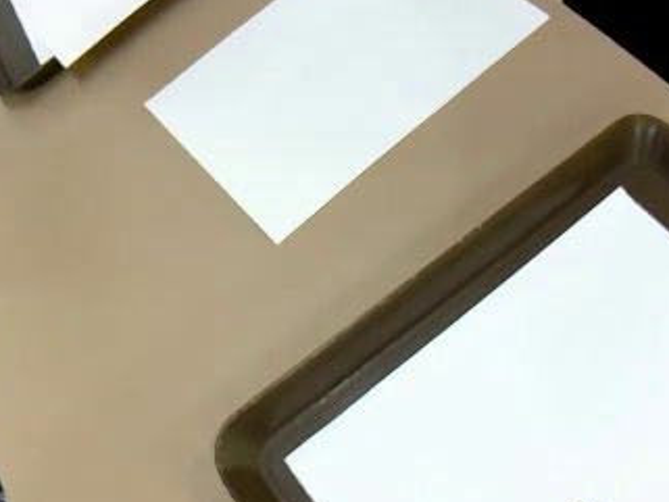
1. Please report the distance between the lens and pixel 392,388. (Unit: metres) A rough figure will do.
0.48
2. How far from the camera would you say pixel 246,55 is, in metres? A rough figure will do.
0.66
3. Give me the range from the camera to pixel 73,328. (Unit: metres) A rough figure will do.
0.58
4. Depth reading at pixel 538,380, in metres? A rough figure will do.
0.46
